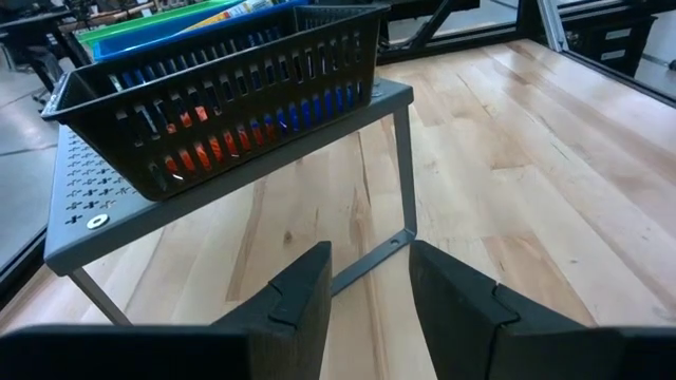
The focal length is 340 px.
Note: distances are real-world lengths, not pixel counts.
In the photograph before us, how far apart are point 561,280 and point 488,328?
21.9 centimetres

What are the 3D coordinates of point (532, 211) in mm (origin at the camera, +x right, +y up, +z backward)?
(166, -16, -294)

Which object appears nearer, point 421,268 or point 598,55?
point 421,268

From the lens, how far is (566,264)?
0.245 metres

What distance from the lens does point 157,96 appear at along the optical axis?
136 millimetres

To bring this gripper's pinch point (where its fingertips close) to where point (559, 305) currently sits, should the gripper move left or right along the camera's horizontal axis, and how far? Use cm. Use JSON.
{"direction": "right", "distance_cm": 13.2}

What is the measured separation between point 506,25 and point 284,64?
713 mm

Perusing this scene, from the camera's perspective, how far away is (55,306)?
317 mm

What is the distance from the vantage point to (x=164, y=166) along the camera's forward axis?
0.150 m

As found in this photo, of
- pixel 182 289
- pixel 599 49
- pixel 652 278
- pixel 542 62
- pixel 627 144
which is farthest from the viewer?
pixel 599 49

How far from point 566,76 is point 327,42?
0.490 m

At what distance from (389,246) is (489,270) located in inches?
3.10

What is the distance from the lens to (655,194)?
0.933 ft

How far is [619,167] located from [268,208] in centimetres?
34.7

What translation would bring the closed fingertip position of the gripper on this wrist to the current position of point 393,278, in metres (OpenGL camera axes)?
(0.030, -0.046, -0.154)

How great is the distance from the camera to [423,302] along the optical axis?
0.093m

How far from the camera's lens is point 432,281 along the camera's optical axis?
0.086m

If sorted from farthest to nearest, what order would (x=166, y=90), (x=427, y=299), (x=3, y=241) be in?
(x=3, y=241)
(x=166, y=90)
(x=427, y=299)

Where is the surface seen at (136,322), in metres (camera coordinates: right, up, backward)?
(-0.167, -0.106, -0.277)

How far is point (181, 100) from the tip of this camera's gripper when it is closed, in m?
0.102

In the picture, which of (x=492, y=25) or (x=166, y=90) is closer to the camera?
(x=166, y=90)

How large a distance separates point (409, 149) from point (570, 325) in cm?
19.8

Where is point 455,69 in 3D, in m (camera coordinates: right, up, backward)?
(0.204, 0.221, -0.605)

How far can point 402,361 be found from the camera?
213 mm

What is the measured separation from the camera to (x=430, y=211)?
31.5cm

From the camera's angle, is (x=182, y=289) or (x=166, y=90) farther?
(x=182, y=289)

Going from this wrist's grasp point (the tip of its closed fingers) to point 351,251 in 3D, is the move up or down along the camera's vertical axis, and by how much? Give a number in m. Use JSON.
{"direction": "down", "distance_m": 0.031}
